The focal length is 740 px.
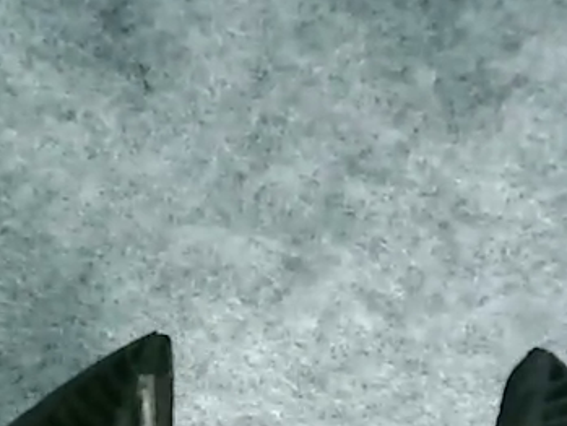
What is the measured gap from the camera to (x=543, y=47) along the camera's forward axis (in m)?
0.145

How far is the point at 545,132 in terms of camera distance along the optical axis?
6.02 inches

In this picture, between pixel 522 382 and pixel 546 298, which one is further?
pixel 546 298

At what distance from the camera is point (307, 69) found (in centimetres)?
14.6

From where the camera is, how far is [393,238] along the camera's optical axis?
16.3cm

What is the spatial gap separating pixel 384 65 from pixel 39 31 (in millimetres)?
67

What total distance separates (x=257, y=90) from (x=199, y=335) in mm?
62

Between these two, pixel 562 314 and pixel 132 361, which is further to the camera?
pixel 562 314

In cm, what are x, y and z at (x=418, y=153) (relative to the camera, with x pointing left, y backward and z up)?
(-2.8, -15.4, 1.2)

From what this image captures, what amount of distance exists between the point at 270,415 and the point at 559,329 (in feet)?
0.236

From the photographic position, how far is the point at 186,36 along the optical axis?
0.143 m

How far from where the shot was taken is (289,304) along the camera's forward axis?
17.1cm

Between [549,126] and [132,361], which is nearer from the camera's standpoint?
[132,361]

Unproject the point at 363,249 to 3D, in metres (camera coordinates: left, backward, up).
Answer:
(-0.018, -0.164, -0.008)

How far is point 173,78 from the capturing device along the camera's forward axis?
14.6 centimetres

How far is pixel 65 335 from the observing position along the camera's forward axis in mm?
173

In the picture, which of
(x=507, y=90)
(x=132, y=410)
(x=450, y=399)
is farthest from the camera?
(x=450, y=399)

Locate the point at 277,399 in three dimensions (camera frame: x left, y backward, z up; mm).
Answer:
(2, -183, -46)

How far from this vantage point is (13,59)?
14.4 centimetres

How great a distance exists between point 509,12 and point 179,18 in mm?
62

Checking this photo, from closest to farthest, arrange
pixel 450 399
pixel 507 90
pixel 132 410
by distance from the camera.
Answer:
pixel 132 410
pixel 507 90
pixel 450 399

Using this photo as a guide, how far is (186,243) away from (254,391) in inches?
1.73

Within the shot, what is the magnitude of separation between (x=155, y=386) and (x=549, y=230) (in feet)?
0.309
